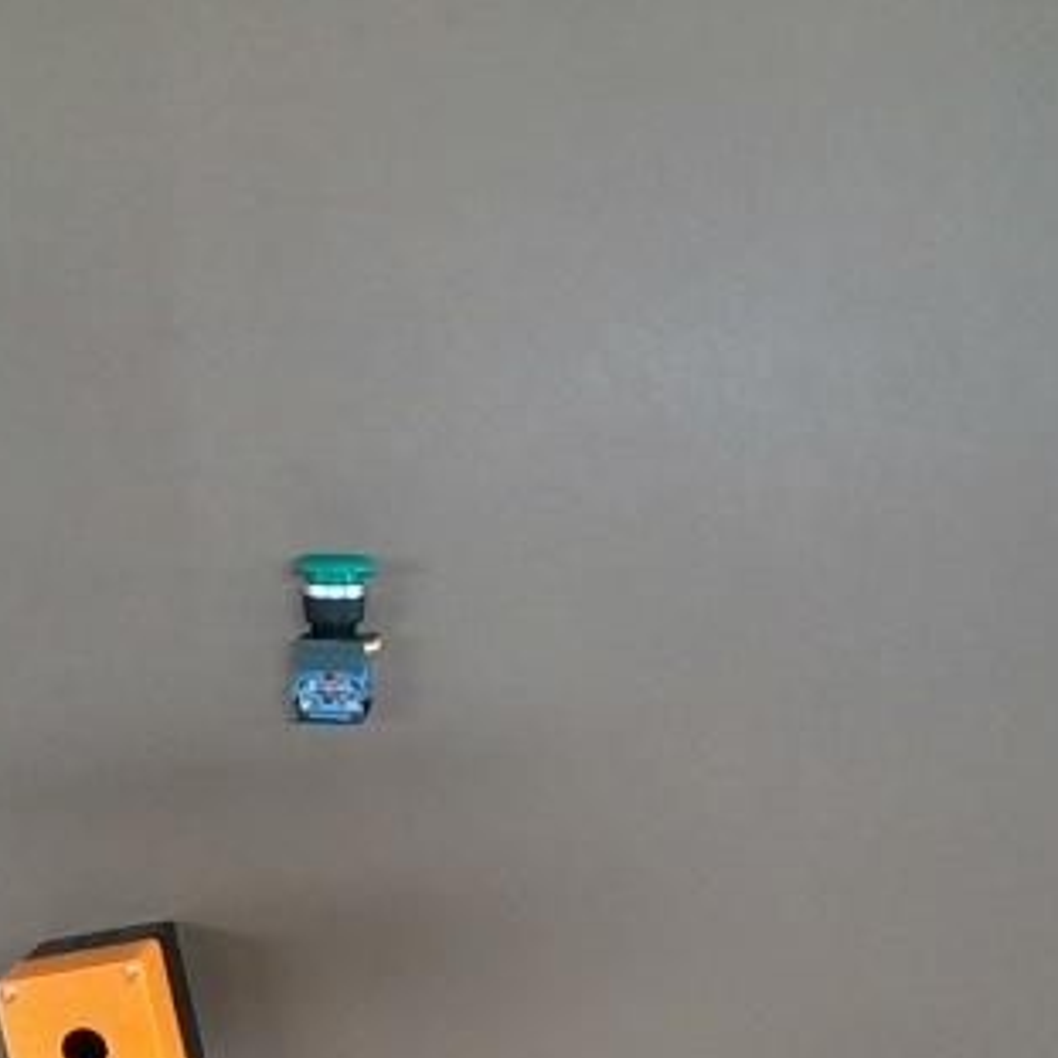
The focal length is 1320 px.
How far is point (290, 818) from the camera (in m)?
0.661
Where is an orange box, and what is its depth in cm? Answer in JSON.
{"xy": [96, 1012], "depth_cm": 61.2}
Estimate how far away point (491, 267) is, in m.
0.620
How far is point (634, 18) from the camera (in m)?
0.603
